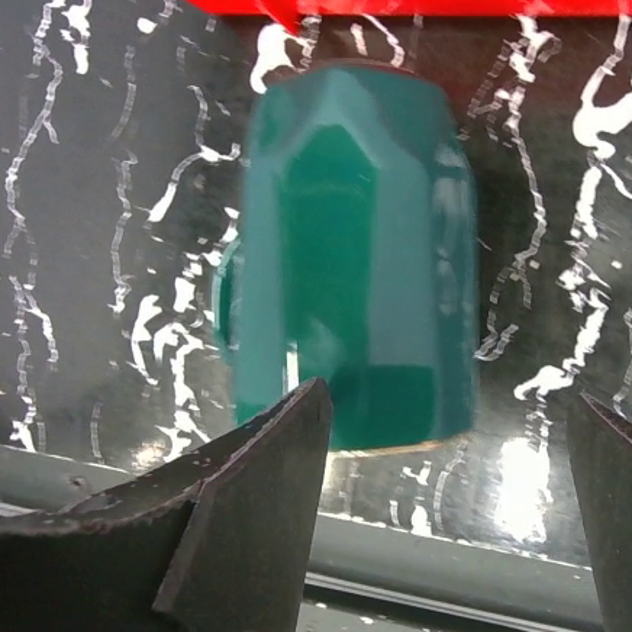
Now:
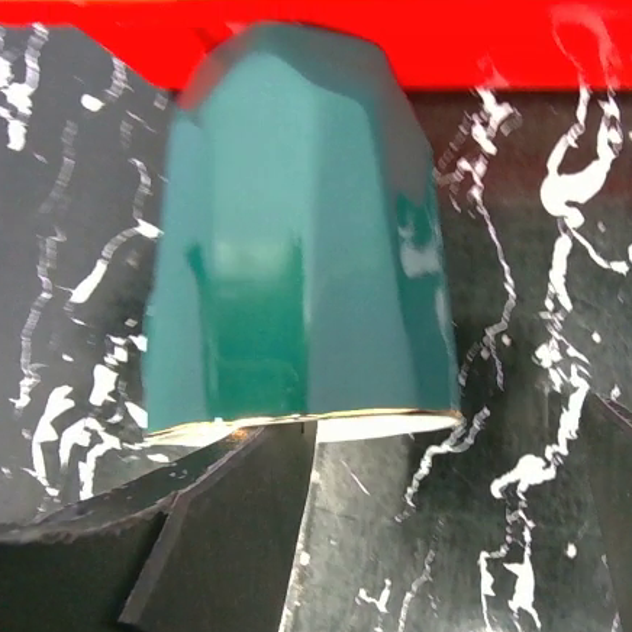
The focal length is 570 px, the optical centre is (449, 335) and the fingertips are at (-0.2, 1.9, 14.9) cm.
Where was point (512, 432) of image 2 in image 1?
[536, 346]
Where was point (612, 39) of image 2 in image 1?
out of view
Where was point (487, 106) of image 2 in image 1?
[526, 32]
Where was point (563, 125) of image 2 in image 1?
[601, 53]
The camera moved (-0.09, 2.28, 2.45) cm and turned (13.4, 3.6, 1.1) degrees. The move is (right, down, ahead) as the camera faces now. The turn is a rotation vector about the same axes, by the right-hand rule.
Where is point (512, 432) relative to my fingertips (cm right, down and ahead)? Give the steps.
In image 1: (536, 346)
Lens distortion: small
Corrected for the turn = (536, 346) rotated by (-13.4, -3.6, -1.1) degrees = (503, 480)
Parallax in y = 480 - 432 = 48 px
Pixels from centre = 480 - 335 = 145 px
Depth = (focal length * move down - pixels from centre * move ahead) / parallax = (570 * 2.28 - 145 * 2.45) / 48 = (1299.6 - 355.25) / 48 = 944.35 / 48 = 19.7 cm
Right of the camera = (x - centre x) * depth / focal length = (512 - 449) * 19.7 / 570 = 2.2 cm
Down from the camera = (y - centre y) * depth / focal length = (432 - 335) * 19.7 / 570 = 3.4 cm
From the fingertips = (right, down, depth) - fingertips = (2.2, 3.4, 19.7) - (-0.2, 1.9, 14.9) = (2.4, 1.5, 4.8) cm
Between the fingers? no
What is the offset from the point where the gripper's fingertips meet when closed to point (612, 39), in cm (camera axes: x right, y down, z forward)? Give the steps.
In image 1: out of view, so can't triangulate
Depth ~ 17.2 cm
Right of the camera = (x - centre x) * depth / focal length = (612 - 449) * 17.2 / 570 = 4.9 cm
Down from the camera = (y - centre y) * depth / focal length = (39 - 335) * 17.2 / 570 = -8.9 cm
From the fingertips = (right, down, depth) - fingertips = (4.9, -8.9, 17.2) - (-0.2, 1.9, 14.9) = (5.1, -10.8, 2.3) cm
Between the fingers? no
